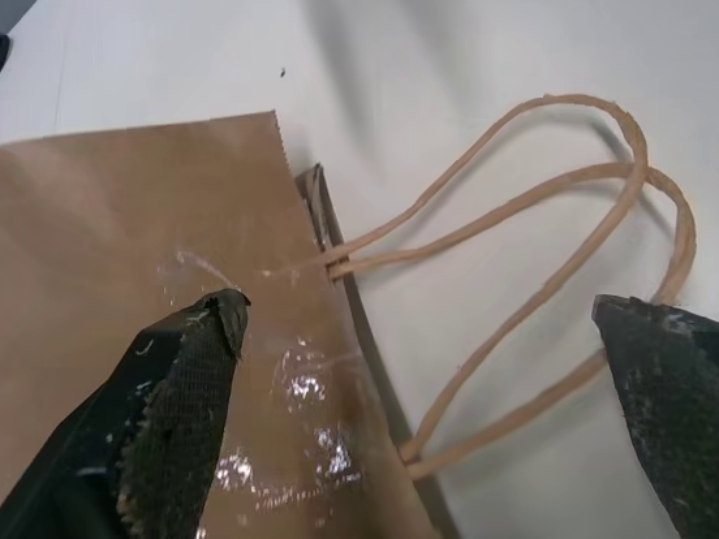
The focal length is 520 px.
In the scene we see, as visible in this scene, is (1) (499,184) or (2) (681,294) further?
(1) (499,184)

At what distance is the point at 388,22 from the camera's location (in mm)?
221

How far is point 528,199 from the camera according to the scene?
0.475 ft

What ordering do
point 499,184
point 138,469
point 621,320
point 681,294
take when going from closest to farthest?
point 138,469 < point 621,320 < point 681,294 < point 499,184

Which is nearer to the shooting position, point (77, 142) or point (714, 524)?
point (714, 524)

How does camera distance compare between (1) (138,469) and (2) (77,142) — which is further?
(2) (77,142)

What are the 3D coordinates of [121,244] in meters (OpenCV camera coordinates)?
(-0.082, -0.009, 0.180)

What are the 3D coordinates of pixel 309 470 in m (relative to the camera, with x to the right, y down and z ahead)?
(-0.013, 0.053, 0.136)

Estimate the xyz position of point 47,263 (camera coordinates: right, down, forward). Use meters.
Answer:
(-0.105, -0.002, 0.176)

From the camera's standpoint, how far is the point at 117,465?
59 mm

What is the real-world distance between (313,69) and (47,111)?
322mm

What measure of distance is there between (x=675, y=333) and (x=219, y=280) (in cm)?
13.4

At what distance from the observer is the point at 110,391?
0.219 ft

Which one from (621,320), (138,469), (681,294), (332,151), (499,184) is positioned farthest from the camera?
(332,151)

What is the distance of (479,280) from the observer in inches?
5.66

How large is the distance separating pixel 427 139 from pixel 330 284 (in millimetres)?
60

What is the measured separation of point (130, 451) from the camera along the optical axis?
0.061 m

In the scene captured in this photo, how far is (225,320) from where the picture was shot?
95mm

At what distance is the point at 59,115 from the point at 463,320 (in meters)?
0.416

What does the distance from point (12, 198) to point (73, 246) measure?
0.093ft

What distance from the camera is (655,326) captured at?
7.9cm

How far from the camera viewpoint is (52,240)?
0.179 meters
